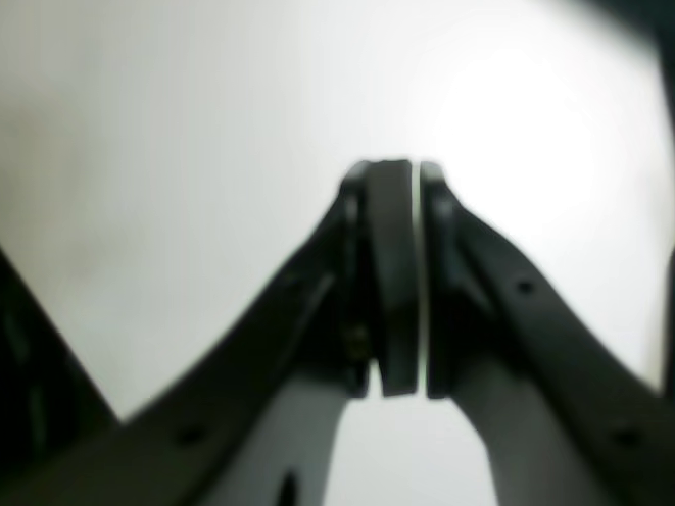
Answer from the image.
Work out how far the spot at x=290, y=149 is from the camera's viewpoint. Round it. That's 0.25 m.
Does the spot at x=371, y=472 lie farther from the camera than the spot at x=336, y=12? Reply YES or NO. NO.
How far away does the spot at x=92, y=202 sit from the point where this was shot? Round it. 0.25 m from the camera.
